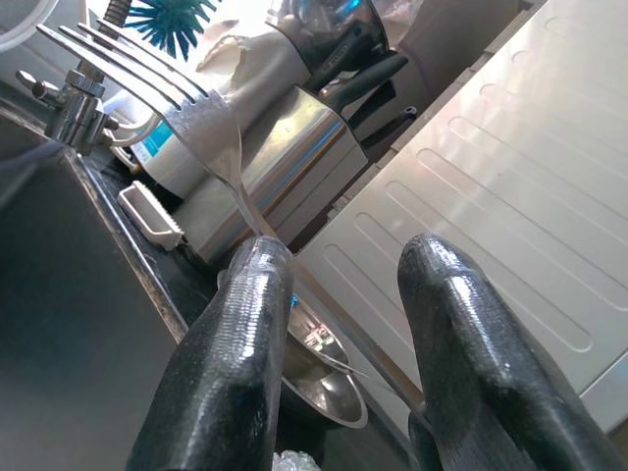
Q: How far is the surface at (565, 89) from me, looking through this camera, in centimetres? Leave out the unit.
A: 65
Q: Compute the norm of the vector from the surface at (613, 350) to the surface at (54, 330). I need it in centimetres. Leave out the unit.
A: 67
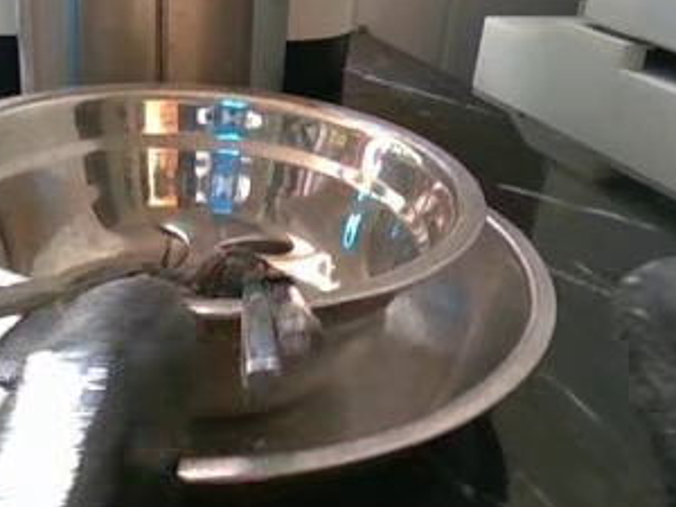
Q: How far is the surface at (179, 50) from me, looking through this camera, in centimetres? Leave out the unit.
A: 33
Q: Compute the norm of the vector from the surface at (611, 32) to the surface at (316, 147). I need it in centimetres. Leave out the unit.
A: 29
